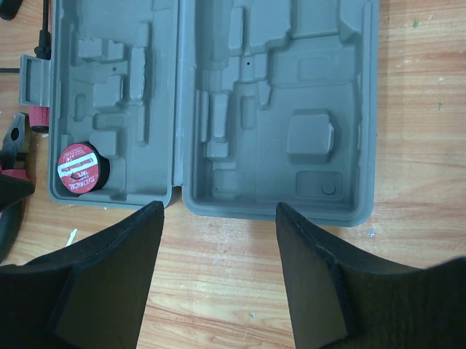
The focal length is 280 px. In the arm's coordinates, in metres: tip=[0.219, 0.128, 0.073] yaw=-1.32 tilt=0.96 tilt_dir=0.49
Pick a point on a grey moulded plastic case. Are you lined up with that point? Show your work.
Grey moulded plastic case: pixel (238, 102)
Spot straight below the gripper: (238, 205)
Gap right in the image ≈ -0.003 m
Gap up in the image ≈ 0.071 m
Image right, in the arm's axes = (cos(yaw), sin(yaw)) = (cos(-1.32), sin(-1.32)) = (0.248, -0.969)
Image up, in the arm's axes = (-sin(yaw), cos(yaw)) = (0.969, 0.248)
Move = gap right × image right + gap up × image up = -0.003 × (0.248, -0.969) + 0.071 × (0.969, 0.248) = (0.068, 0.021) m
Goal = tip + move = (0.219, 0.128) + (0.068, 0.021) = (0.287, 0.149) m
Length of the move = √(0.068² + 0.021²) = 0.071 m
Lined up (within 0.02 m)? 0.071 ≥ 0.02, so no
